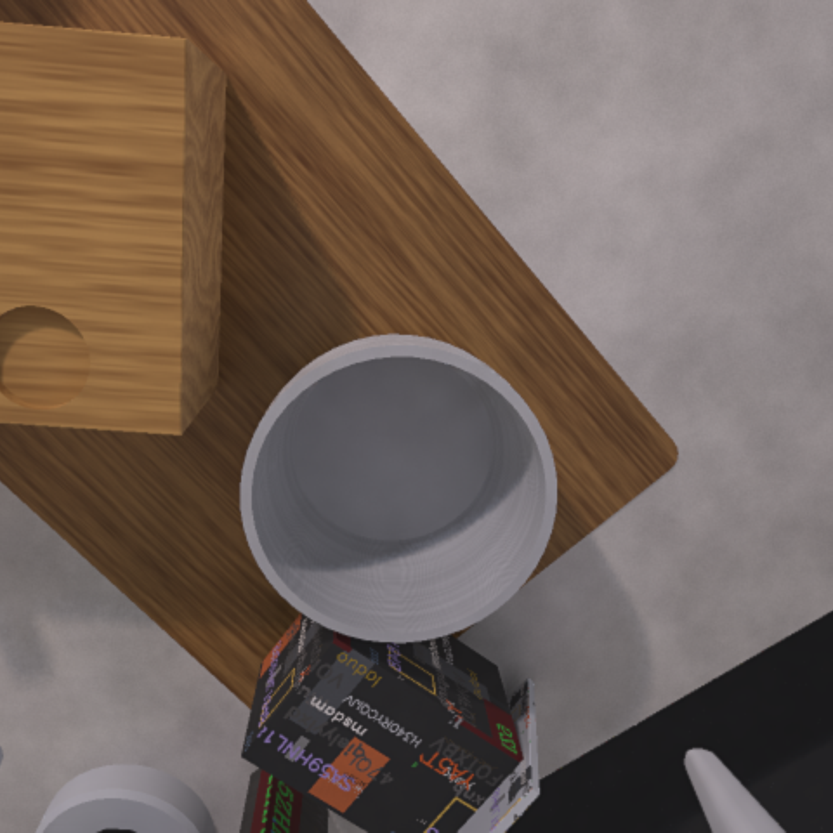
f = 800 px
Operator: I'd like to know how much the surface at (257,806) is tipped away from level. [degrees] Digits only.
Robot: 90
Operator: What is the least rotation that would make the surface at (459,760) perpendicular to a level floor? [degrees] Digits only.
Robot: 90
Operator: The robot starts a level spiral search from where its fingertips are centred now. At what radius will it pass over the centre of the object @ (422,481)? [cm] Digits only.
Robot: 4
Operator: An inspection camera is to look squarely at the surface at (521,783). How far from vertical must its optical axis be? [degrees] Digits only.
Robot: 77
